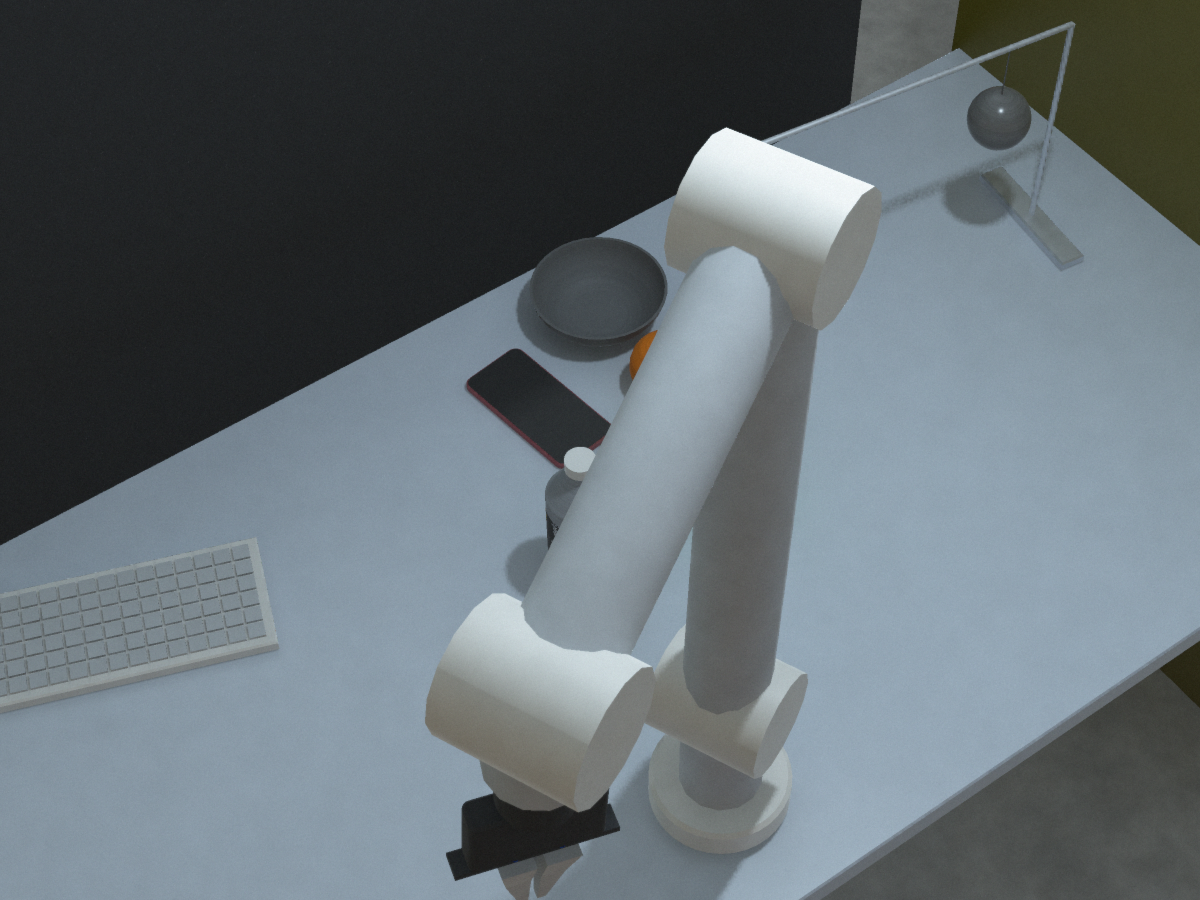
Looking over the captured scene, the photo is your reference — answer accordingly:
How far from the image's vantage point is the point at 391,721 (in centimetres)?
195.9

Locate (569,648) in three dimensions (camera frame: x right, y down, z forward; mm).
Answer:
(-19, 121, 1263)

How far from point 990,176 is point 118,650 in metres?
1.10

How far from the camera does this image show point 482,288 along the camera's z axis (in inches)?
103.06

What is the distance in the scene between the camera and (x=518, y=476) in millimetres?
2134

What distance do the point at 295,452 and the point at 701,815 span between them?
0.60 meters

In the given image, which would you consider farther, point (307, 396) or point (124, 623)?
point (307, 396)

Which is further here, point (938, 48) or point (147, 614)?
point (938, 48)

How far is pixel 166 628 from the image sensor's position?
6.580 ft

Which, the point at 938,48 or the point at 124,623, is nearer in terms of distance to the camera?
the point at 124,623

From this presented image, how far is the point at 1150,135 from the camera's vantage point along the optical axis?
2299mm

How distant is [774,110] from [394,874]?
1272mm

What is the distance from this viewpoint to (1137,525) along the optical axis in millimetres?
2086

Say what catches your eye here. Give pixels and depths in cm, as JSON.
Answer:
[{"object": "bowl", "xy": [598, 291], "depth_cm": 228.3}, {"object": "keyboard", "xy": [133, 624], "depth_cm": 200.9}]

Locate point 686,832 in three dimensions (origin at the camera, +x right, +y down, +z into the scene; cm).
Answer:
(7.7, 34.0, 185.2)

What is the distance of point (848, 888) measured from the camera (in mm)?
2619

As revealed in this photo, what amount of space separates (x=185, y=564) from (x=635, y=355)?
0.50 metres

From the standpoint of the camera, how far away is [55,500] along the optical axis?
2.40 metres
